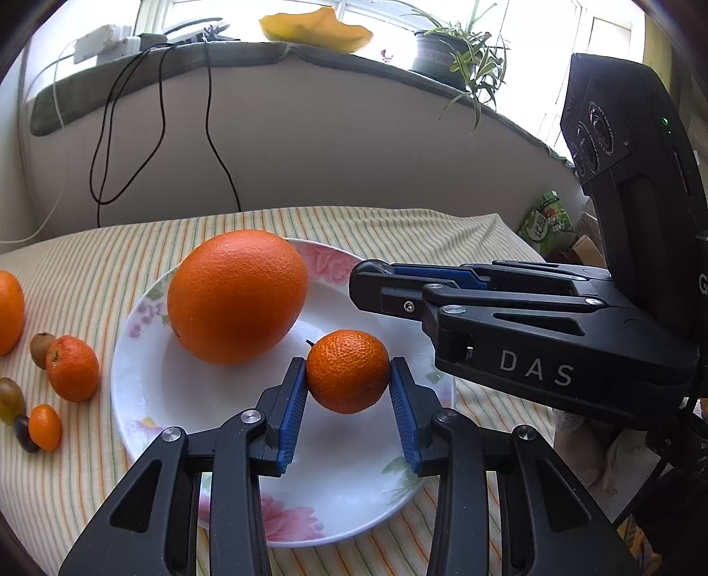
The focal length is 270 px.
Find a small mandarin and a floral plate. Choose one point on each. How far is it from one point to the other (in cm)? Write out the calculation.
Small mandarin: at (347, 372), depth ≈ 10.2 cm
Floral plate: at (132, 398), depth ≈ 8.9 cm
Gap across the image ≈ 10.2 cm
Depth gap = 10.2 - 8.9 = 1.3 cm
Total distance = sqrt(gap across the image^2 + depth gap^2) = sqrt(10.2^2 + 1.3^2) = 10.3 cm
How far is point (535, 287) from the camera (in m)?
0.107
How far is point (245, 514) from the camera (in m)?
0.041
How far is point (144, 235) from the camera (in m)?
0.202
